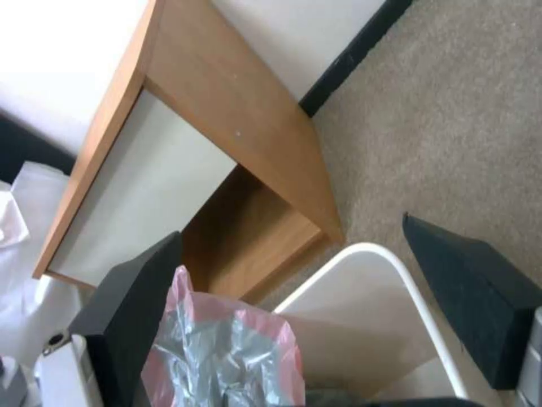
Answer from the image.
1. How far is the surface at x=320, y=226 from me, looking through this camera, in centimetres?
52.2
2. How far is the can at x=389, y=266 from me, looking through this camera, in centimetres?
21.6
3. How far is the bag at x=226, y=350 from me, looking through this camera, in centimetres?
28.0
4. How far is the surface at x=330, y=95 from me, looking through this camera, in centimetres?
72.6
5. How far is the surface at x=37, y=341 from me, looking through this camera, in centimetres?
49.3
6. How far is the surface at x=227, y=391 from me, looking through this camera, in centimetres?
27.5
